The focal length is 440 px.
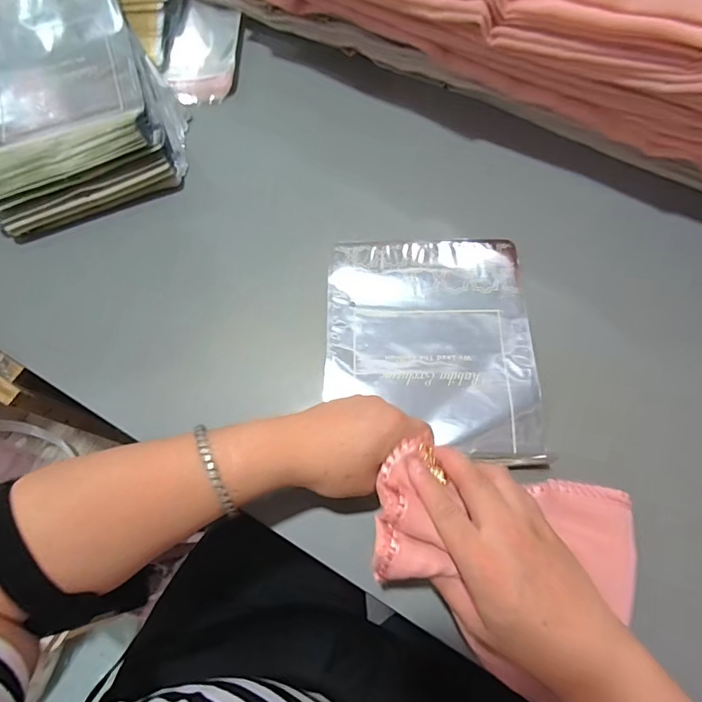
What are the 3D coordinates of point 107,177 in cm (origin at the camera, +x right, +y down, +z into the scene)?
(-23.9, -17.0, 42.9)

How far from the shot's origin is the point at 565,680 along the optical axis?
232mm

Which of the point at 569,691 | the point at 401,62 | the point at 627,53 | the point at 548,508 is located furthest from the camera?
the point at 401,62

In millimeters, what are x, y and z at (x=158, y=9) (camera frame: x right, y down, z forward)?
(-229, -406, 526)

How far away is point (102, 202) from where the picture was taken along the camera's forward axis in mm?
442

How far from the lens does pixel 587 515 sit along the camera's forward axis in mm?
315

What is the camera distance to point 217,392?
56.4cm

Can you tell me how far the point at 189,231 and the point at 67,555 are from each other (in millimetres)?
350

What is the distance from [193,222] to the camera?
0.481 meters

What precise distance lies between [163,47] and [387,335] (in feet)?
1.453

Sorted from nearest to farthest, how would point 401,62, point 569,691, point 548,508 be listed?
point 569,691 < point 548,508 < point 401,62

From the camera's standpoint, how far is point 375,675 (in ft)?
1.063

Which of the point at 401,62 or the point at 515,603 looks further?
the point at 401,62

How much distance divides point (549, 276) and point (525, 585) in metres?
0.426

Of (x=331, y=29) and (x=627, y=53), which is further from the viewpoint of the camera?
(x=331, y=29)

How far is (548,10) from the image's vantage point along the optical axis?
1.175 feet

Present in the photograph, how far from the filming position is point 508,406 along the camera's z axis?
14.48 inches

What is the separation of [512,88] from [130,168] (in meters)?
0.385

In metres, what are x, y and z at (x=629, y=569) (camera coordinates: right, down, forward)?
(0.194, 0.152, 0.310)

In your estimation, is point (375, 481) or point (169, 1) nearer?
point (375, 481)

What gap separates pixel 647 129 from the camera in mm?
404

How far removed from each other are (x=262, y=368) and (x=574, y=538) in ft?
1.277

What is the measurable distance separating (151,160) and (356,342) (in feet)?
0.899
